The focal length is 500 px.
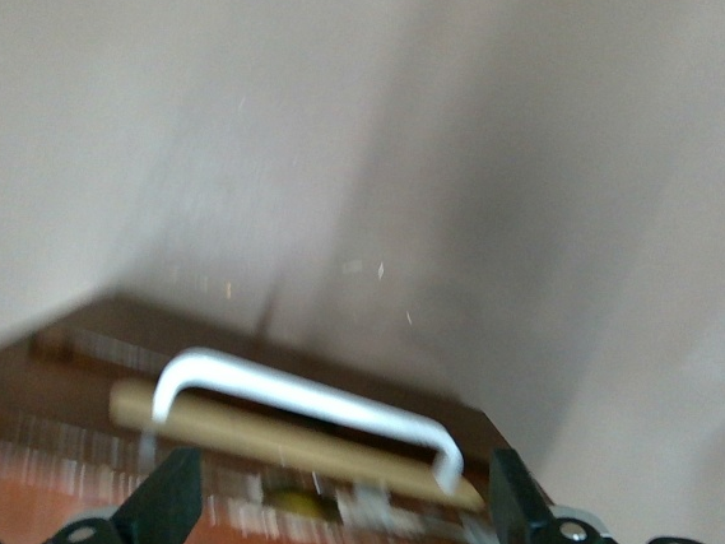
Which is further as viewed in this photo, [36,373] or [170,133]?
[170,133]

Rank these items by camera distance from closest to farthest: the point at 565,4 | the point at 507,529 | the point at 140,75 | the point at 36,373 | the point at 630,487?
the point at 507,529, the point at 36,373, the point at 140,75, the point at 565,4, the point at 630,487

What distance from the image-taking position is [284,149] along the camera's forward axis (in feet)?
1.25

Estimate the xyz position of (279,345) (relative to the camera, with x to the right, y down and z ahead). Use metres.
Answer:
(-0.067, 0.060, 0.406)

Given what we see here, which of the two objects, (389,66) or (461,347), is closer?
(389,66)

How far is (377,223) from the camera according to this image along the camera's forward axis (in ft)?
1.31

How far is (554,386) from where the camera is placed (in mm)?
444

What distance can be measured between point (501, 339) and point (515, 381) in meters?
0.04

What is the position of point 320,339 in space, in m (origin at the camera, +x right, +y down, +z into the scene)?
(-0.034, 0.056, 0.410)

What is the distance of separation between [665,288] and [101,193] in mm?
484

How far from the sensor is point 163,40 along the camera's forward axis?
360mm

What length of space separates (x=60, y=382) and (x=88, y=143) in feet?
0.67

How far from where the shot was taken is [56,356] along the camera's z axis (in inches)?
10.13

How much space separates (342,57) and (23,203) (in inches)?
10.26

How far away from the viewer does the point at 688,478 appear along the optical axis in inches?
18.95

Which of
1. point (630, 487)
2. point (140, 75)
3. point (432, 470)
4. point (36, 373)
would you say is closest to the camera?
point (36, 373)

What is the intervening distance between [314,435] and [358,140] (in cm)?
22.7

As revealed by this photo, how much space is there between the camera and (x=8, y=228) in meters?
0.37

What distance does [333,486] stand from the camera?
0.771ft

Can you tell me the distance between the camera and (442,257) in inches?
16.17

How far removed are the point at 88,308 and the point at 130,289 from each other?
0.179 ft

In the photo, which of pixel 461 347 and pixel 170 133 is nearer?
pixel 170 133

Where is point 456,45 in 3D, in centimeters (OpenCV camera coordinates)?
(7.4, -17.8, 38.4)
